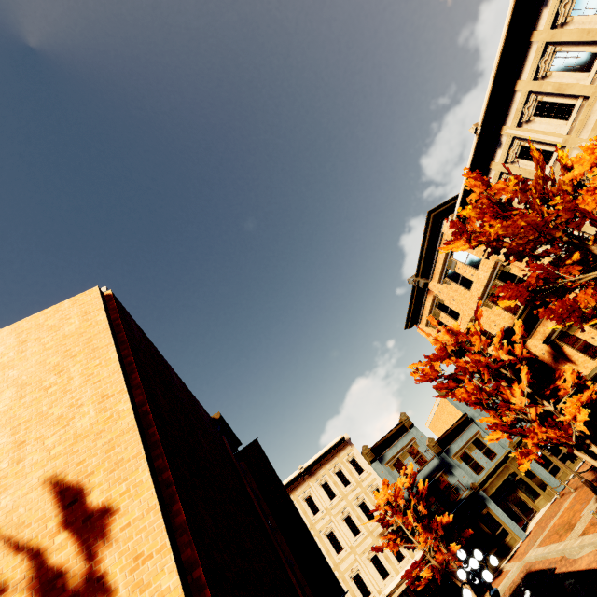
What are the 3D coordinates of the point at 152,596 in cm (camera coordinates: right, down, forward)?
(-143, 292, 293)

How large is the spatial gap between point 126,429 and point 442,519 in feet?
85.2

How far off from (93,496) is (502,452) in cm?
3190

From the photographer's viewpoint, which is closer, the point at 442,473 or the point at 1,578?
the point at 1,578

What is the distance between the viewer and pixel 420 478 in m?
25.2

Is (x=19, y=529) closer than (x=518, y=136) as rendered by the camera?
Yes

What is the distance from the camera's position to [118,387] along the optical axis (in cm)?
470

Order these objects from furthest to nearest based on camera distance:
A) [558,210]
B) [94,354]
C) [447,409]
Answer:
[447,409]
[558,210]
[94,354]

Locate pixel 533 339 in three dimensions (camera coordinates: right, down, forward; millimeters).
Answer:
(14000, 2421, 17812)

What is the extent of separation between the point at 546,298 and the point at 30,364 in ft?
46.1

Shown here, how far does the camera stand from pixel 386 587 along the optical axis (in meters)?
21.3

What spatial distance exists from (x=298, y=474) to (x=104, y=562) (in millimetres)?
26627

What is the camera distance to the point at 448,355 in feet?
56.7

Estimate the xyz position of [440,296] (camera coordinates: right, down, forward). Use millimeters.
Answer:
(10589, -174, 22219)

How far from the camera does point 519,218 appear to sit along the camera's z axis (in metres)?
8.62

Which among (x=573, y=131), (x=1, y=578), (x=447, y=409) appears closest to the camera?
(x=1, y=578)

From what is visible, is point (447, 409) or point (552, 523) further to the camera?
point (447, 409)

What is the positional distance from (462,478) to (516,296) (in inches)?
902

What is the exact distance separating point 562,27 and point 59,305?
18.7m

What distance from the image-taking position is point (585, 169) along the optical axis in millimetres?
8398

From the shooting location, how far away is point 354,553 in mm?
22641

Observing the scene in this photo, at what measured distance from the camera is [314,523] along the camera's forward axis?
2423 centimetres

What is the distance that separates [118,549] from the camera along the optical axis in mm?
3227
